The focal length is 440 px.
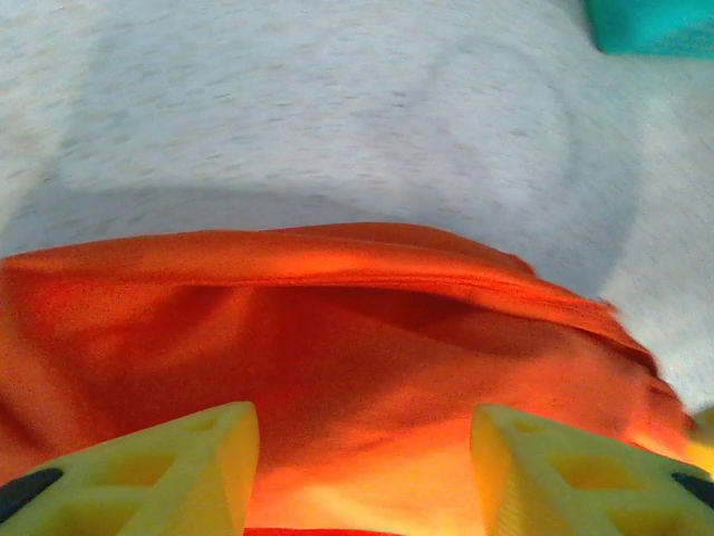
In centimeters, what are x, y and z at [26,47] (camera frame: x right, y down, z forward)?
(-15.2, -10.1, 19.8)

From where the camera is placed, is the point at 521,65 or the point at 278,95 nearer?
the point at 278,95

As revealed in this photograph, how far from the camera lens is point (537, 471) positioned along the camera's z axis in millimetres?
63

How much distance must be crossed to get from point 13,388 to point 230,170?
135 mm

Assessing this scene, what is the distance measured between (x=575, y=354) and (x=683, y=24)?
0.322 meters

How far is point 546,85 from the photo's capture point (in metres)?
0.358

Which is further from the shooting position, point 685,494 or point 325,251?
point 325,251

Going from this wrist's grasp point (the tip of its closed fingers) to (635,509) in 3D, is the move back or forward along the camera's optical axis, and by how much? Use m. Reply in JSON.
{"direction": "back", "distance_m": 0.037}

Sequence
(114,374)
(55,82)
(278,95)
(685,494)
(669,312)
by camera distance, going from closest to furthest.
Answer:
(685,494) < (114,374) < (55,82) < (278,95) < (669,312)

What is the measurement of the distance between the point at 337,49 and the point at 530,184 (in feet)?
0.570

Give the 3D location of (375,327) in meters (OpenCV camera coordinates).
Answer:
(0.008, 0.026, 0.186)

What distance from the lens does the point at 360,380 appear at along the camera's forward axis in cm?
16.5

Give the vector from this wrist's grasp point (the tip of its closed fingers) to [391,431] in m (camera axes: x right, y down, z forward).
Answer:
(0.011, 0.023, 0.059)

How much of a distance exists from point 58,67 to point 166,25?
0.058 m

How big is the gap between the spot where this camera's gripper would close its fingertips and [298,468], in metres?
0.068

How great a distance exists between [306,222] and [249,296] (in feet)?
0.211

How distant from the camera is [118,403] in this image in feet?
0.560

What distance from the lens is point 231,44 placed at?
24.2 centimetres

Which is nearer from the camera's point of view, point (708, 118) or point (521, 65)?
point (521, 65)

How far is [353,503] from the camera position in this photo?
150mm

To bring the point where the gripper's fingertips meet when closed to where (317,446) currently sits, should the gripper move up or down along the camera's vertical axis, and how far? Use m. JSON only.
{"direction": "down", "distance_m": 0.027}

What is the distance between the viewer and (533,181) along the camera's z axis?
0.334m

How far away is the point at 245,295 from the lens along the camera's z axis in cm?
19.9

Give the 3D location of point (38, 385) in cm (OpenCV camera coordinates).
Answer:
(-11.9, 4.4, 16.0)

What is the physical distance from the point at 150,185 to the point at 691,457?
282 mm

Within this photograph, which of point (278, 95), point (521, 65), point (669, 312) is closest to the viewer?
point (278, 95)

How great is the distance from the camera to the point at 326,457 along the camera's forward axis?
0.487ft
